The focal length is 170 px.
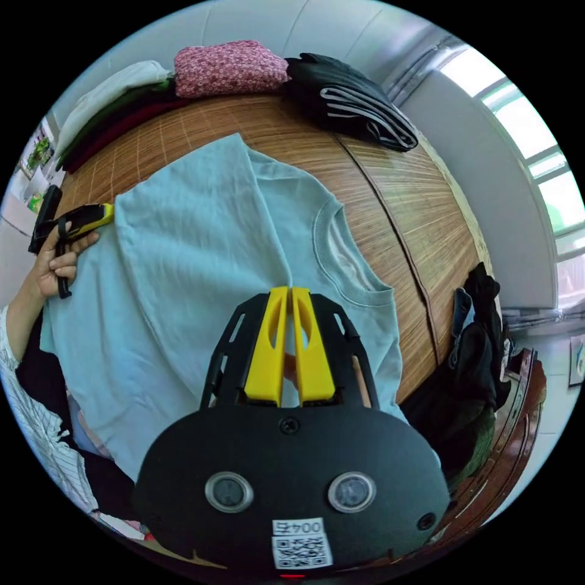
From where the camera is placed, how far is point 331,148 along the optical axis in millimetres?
333

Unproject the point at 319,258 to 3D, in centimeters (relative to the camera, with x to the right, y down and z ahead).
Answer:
(4.5, -6.6, 28.5)

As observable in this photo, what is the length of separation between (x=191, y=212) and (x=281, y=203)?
6.13 inches

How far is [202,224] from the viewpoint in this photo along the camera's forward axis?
0.234 m

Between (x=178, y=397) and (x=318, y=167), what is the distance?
20.50 inches

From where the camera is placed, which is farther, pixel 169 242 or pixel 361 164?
pixel 361 164

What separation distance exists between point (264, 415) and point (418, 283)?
0.457 m

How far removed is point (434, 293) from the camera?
37.7cm

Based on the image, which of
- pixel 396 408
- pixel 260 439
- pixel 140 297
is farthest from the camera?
pixel 396 408

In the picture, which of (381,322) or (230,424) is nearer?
(230,424)

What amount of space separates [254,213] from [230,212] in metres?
0.040

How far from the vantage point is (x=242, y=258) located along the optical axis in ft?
0.800

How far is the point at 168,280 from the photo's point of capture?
214 mm

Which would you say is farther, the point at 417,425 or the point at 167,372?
the point at 417,425

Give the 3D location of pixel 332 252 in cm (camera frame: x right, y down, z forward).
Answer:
(6.9, -7.8, 28.7)

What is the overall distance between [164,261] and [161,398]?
0.732 feet

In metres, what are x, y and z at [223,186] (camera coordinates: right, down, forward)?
(-0.122, -0.195, 0.248)

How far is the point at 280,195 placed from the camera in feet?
0.908

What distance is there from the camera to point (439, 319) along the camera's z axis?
0.376 meters

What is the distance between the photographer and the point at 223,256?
0.786 ft

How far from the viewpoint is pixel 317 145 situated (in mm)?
323

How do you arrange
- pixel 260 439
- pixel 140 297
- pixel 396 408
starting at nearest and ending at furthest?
1. pixel 260 439
2. pixel 140 297
3. pixel 396 408

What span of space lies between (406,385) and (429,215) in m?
0.526
